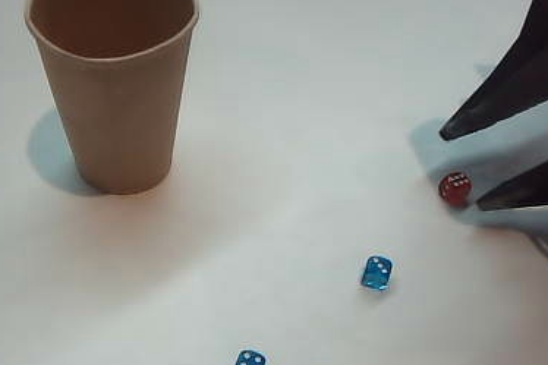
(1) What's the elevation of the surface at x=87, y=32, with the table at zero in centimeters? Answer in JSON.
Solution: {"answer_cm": 6.4}
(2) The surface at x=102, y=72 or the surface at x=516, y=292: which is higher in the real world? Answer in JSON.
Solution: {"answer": "surface at x=102, y=72"}
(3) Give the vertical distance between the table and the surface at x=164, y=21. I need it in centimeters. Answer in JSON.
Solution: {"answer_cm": 7.2}
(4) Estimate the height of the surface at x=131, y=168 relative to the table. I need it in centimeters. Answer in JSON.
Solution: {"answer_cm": 2.0}
